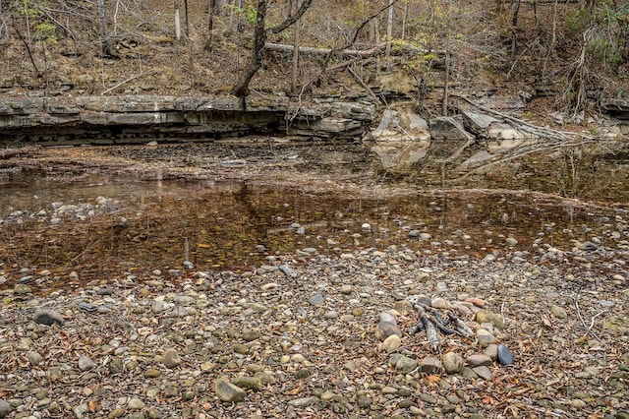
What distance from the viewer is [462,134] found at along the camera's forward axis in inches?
848

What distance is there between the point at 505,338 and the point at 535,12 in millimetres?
28889

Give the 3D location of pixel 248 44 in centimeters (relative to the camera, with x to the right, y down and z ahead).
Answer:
(-325, -807, 2295)

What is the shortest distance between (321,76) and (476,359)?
18.9 m

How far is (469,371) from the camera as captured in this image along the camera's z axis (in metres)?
3.54

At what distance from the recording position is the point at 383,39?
829 inches

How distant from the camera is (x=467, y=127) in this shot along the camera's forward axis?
2211 cm

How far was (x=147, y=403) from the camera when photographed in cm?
317

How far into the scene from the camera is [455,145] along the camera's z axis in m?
20.1

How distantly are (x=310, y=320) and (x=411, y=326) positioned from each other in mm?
926

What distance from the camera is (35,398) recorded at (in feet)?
10.4

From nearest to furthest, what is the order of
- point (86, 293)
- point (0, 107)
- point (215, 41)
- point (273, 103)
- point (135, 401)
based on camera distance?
point (135, 401)
point (86, 293)
point (0, 107)
point (273, 103)
point (215, 41)

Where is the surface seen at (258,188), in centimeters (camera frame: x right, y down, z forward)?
(-127, -48, 1069)

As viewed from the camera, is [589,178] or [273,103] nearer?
[589,178]

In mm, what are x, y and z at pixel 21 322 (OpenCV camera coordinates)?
(-2641, 1013, 4215)

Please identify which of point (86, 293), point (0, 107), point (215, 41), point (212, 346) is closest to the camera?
point (212, 346)

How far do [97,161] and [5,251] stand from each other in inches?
324

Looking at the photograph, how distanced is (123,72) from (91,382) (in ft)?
61.2

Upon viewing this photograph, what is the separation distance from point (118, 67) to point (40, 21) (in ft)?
13.9

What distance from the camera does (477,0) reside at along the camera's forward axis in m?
28.7

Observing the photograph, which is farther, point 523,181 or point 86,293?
point 523,181

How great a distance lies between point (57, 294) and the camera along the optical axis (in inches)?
193

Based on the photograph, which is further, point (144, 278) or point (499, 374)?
point (144, 278)
